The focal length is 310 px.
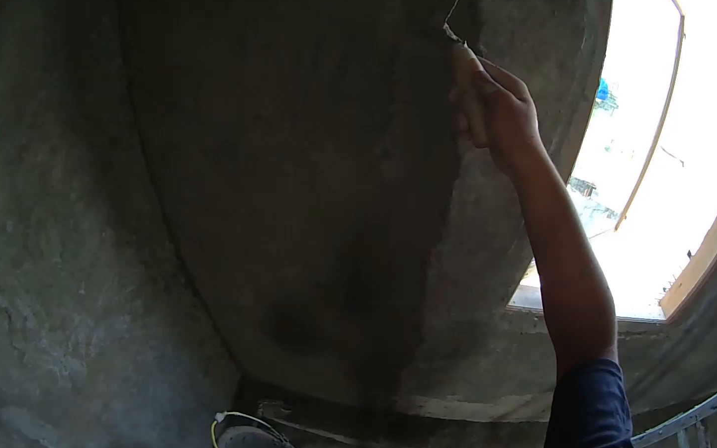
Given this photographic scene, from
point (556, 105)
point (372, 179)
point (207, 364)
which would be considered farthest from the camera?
point (207, 364)

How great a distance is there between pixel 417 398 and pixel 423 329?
0.548 m

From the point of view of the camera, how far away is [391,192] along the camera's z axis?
0.600m

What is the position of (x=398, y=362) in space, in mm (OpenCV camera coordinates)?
(138, 471, 964)

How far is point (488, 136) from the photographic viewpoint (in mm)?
307

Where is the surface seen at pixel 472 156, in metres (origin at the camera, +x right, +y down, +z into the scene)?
(0.206, -0.124, 0.521)

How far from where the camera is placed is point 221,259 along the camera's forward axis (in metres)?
0.827

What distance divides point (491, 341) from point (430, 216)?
0.494 meters

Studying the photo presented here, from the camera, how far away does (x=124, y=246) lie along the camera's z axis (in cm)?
62.0

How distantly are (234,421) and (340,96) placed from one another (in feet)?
5.217

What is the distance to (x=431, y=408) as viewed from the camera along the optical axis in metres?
1.213

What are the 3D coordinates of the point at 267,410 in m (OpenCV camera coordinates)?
(-0.438, 0.881, 1.220)

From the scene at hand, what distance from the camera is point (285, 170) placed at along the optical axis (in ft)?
2.019

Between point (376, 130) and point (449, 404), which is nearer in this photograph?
point (376, 130)

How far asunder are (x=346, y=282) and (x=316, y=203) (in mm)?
234

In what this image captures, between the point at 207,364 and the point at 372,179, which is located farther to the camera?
the point at 207,364

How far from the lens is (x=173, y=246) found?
0.820m

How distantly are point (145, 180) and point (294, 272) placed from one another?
18.97 inches

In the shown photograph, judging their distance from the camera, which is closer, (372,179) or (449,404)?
(372,179)

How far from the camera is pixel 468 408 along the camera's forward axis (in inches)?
45.71

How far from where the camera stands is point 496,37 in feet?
1.237

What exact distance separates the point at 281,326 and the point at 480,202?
0.739 meters

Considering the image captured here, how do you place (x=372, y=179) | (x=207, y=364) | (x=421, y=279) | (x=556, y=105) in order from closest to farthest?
(x=556, y=105), (x=372, y=179), (x=421, y=279), (x=207, y=364)
